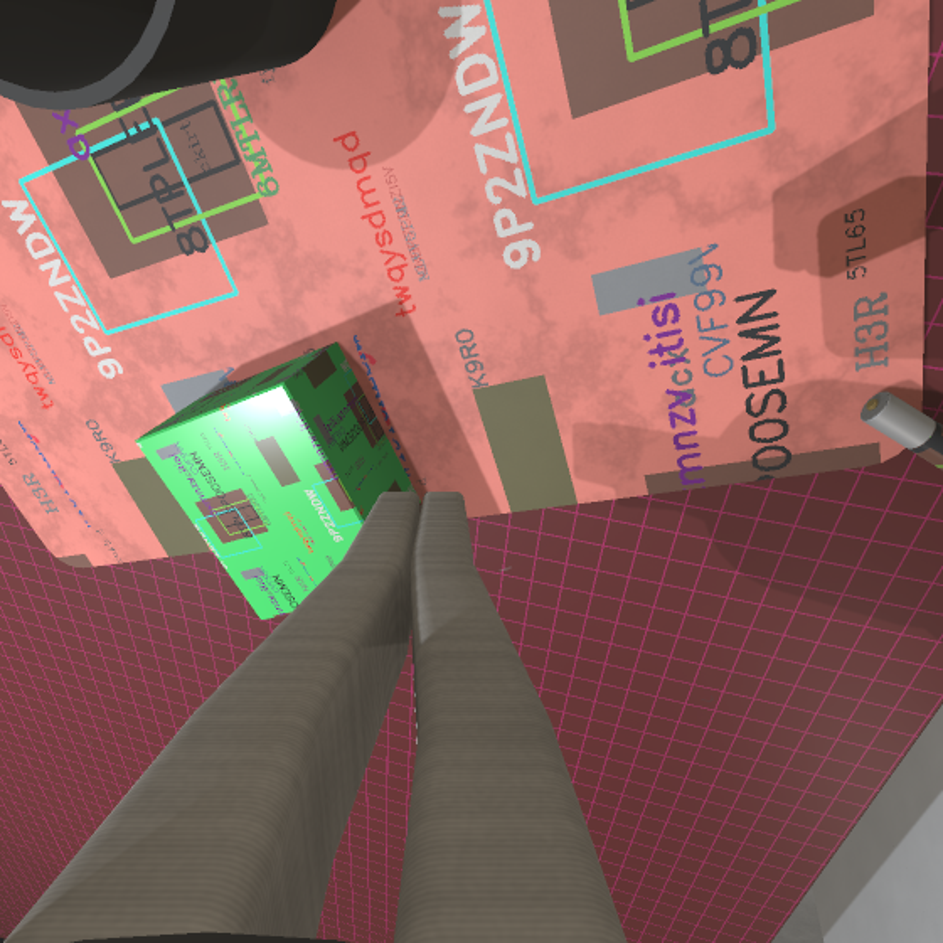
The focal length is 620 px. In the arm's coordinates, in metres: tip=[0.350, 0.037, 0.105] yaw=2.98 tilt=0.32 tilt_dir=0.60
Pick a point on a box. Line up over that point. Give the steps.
Box: at (278, 474)
Going straight down, the gripper lands at: (509, 367)
Error right in the image: about -0.069 m
Error up in the image: about -0.029 m
Image right, in the arm's axes = (cos(yaw), sin(yaw)) = (cos(2.98), sin(2.98)) = (-0.987, 0.161)
Image up, in the arm's axes = (-sin(yaw), cos(yaw)) = (-0.161, -0.987)
Move = error right * image right + error up * image up = -0.069 * (-0.987, 0.161) + (-0.029) * (-0.161, -0.987) = (0.073, 0.018) m
New position = tip + move = (0.350, 0.037) + (0.073, 0.018) = (0.423, 0.055) m
Distance to move = sqrt(0.073^2 + 0.018^2) = 0.075 m
Lined up to begin with (within 0.02 m)? 0.075 >= 0.02, so no
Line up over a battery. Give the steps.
Battery: at (905, 426)
Going straight down, the gripper lands at: (509, 367)
Error right in the image: about 0.119 m
Error up in the image: about -0.004 m
Image right, in the arm's axes = (cos(yaw), sin(yaw)) = (cos(2.98), sin(2.98)) = (-0.987, 0.161)
Image up, in the arm's axes = (-sin(yaw), cos(yaw)) = (-0.161, -0.987)
Move = error right * image right + error up * image up = 0.119 * (-0.987, 0.161) + (-0.004) * (-0.161, -0.987) = (-0.117, 0.023) m
New position = tip + move = (0.350, 0.037) + (-0.117, 0.023) = (0.233, 0.060) m
Distance to move = sqrt((-0.117)^2 + 0.023^2) = 0.119 m
Lined up to begin with (within 0.02 m)? 0.119 >= 0.02, so no
